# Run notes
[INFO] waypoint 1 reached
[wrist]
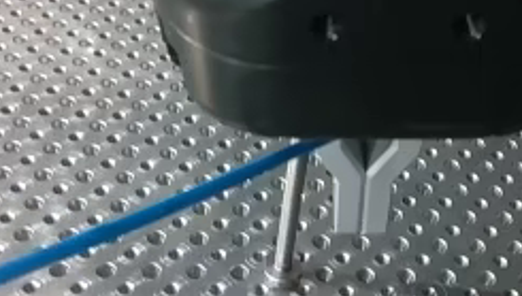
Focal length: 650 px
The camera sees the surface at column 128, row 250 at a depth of 307 mm.
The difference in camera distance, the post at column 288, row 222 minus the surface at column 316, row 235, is -47 mm.
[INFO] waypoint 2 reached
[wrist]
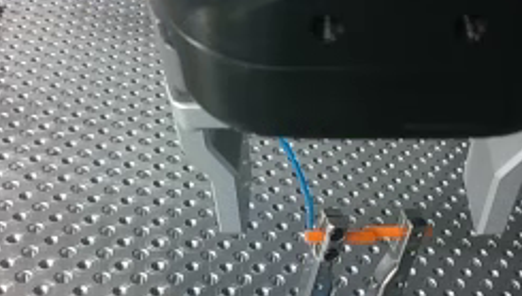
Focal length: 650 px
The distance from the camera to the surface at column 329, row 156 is 510 mm.
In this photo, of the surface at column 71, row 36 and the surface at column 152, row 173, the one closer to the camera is the surface at column 152, row 173.
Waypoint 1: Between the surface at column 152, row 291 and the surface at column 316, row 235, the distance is 84 mm.
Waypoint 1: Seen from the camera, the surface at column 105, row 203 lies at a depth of 327 mm.
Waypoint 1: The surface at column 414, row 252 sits 314 mm from the camera.
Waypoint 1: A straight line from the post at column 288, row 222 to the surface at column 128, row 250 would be 83 mm long.
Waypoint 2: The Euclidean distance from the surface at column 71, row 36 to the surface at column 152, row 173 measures 213 mm.
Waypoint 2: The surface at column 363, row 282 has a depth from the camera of 398 mm.
